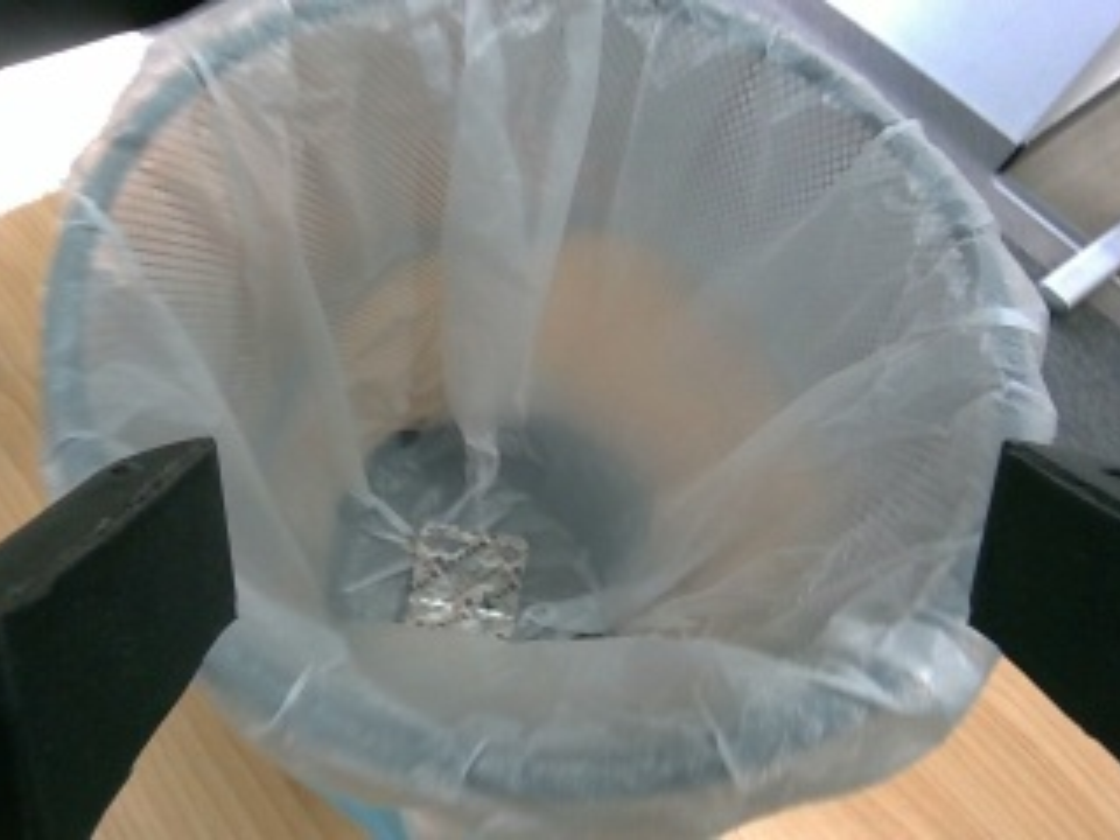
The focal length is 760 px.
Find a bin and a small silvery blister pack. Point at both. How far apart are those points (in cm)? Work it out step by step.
Bin: pixel (544, 421), depth ≈ 39.9 cm
Small silvery blister pack: pixel (467, 579), depth ≈ 40.1 cm
Difference in the image plane ≈ 9.2 cm
Depth difference = 40.1 − 39.9 = 0.2 cm
Total distance = √(difference in the image plane² + depth difference²) = √(9.2² + 0.2²) = 9.2 cm
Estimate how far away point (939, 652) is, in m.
0.142
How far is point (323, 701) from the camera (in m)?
0.127
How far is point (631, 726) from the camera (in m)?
0.139
